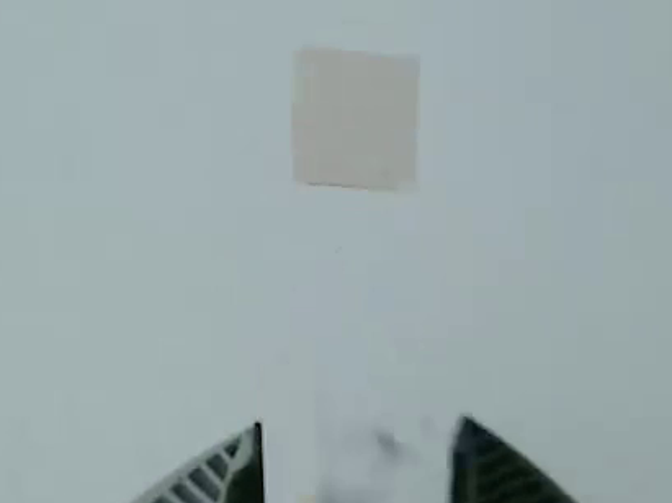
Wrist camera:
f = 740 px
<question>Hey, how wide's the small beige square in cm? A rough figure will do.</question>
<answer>5 cm.</answer>
